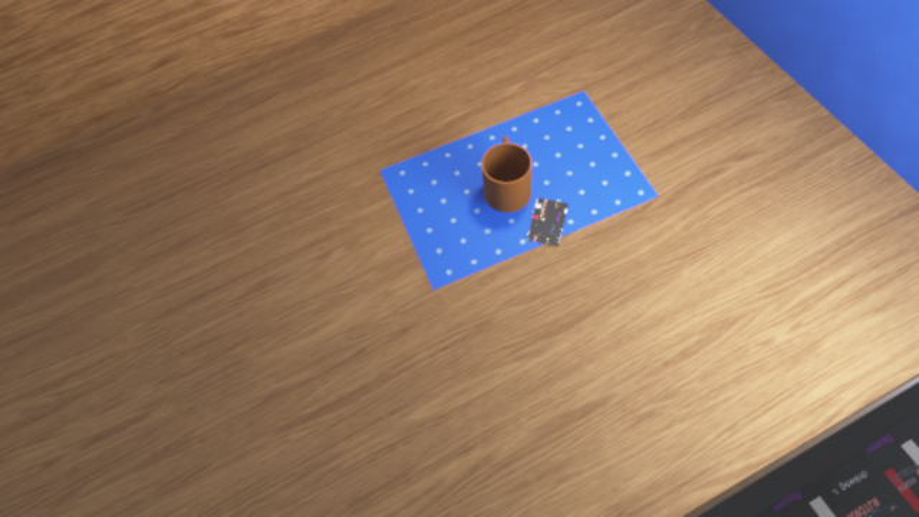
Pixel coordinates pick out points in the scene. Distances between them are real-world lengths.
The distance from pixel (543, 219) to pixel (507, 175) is 0.106 m.
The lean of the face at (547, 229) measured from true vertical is 90°.
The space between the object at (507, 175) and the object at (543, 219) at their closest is 0.011 m.
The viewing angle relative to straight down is 29°.
